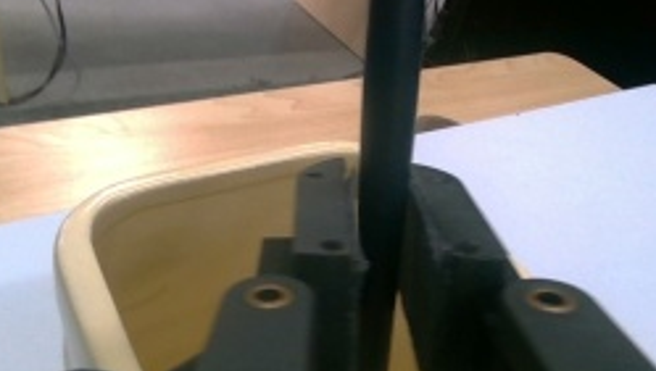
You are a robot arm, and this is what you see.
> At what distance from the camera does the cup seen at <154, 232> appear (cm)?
12.3 centimeters.
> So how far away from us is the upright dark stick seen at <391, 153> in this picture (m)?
0.092 meters.
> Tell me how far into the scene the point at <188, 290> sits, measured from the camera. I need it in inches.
5.6 inches.
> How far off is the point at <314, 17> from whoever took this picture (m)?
2.217 meters.
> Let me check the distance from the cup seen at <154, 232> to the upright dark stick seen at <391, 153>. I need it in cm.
5.9 centimeters.
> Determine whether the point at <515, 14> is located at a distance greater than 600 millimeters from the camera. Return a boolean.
True
